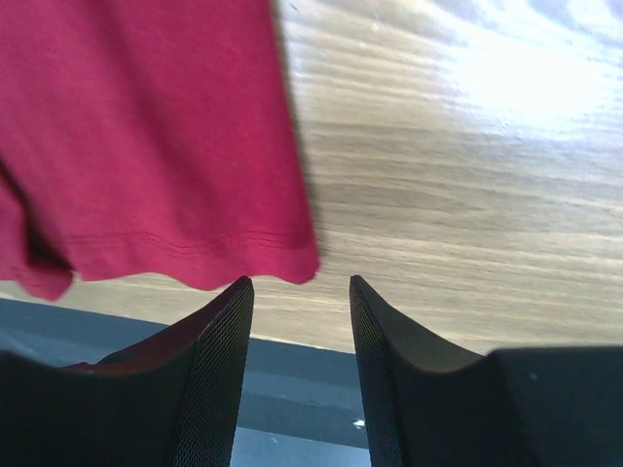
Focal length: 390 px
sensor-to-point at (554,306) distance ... 7 inches
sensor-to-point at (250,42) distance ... 5 inches
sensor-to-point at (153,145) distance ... 6 inches
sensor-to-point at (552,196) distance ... 6 inches
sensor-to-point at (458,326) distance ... 8 inches
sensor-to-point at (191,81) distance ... 5 inches
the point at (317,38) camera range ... 5 inches
